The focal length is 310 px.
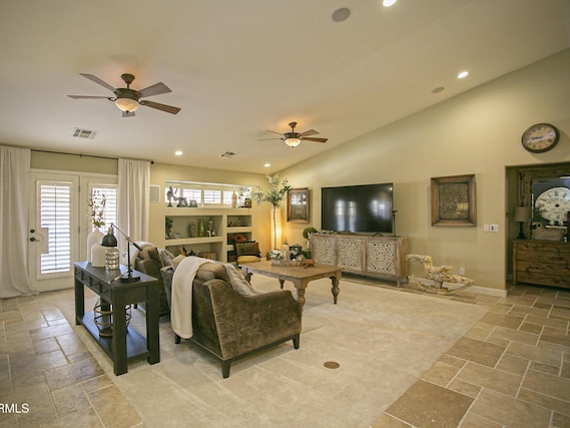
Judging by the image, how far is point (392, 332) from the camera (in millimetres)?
3699

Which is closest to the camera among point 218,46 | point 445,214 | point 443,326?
point 218,46

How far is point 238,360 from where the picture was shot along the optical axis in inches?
114

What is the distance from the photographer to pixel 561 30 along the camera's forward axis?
4239 mm

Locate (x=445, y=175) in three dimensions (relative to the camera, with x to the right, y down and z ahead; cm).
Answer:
(301, -72, 589)

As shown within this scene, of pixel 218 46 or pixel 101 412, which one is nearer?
pixel 101 412

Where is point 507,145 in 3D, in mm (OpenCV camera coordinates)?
(3712, -1140, 5251)

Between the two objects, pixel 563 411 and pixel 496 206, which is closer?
pixel 563 411

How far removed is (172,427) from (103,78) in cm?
354

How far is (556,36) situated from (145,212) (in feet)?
24.4

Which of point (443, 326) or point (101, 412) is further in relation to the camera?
point (443, 326)

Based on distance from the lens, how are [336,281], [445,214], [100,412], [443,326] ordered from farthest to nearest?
[445,214] → [336,281] → [443,326] → [100,412]

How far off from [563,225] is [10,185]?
32.3ft

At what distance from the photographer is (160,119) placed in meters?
4.79

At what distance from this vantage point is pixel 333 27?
10.6 feet

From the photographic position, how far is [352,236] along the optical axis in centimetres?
663

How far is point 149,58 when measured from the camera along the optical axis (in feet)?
10.5

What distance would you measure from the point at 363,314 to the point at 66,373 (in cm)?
345

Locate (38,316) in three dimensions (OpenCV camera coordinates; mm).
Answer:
(-3348, 1386, 4105)

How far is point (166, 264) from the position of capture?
12.4ft

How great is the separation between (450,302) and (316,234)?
3.13m

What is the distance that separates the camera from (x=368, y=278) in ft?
22.3

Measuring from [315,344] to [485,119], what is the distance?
488 cm
